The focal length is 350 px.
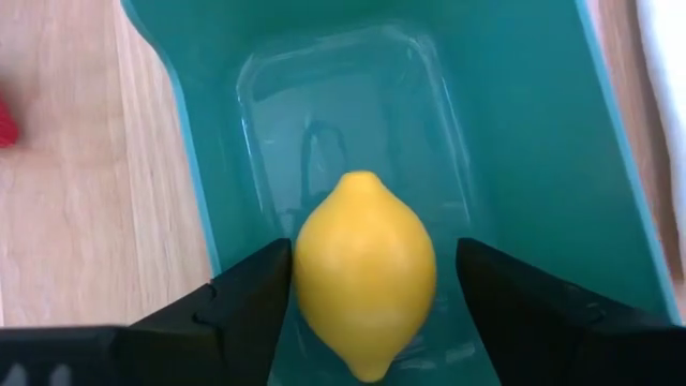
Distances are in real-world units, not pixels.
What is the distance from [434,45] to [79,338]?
0.138 meters

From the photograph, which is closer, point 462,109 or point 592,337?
point 592,337

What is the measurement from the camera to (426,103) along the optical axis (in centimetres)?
13.5

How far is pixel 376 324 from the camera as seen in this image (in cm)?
9.0

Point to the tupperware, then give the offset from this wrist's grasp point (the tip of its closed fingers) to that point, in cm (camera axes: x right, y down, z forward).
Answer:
(515, 128), offset (4.3, -4.0, -0.2)

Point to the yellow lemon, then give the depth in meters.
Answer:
(364,272), 0.089 meters

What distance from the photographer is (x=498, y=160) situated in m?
0.117

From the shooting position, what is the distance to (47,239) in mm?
125

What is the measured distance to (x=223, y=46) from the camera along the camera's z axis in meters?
0.118

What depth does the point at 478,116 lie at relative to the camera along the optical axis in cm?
12.3

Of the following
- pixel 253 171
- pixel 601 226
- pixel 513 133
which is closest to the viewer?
pixel 601 226

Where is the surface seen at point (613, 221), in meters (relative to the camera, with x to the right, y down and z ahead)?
(0.064, 0.006, 0.082)

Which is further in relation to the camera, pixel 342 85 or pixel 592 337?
pixel 342 85

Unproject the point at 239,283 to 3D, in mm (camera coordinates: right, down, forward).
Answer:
(-23, 19, 75)

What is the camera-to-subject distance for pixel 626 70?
14.6 cm

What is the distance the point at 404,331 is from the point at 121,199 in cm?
11.1

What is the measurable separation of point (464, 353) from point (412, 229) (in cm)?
6.2

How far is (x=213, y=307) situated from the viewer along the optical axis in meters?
0.065

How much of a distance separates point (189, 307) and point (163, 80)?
104 mm
